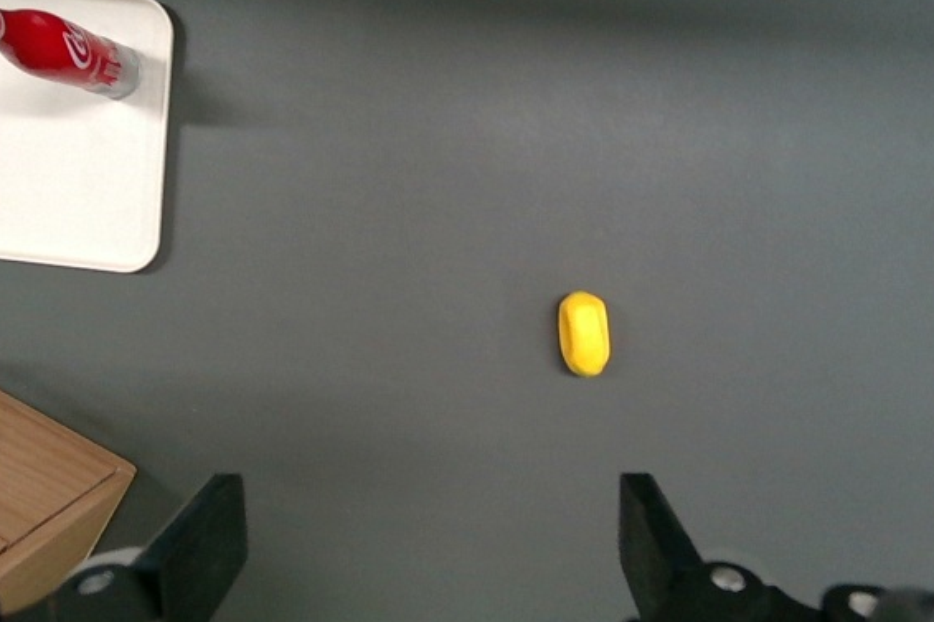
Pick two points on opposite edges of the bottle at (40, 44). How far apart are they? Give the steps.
True span ~ 4.9 cm
Endpoints: (31, 72), (51, 13)
Span in the image = sqrt((51 - 31)**2 + (72 - 13)**2) = 62 px
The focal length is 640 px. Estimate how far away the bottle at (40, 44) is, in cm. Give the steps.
Depth = focal length * true span / span in the image = 640 * 4.9 / 62 = 50.6 cm
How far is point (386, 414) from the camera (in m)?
0.65
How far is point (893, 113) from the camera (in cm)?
62.4
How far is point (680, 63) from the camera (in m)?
0.62
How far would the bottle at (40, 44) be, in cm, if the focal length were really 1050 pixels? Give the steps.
Depth = focal length * true span / span in the image = 1050 * 4.9 / 62 = 83.0 cm
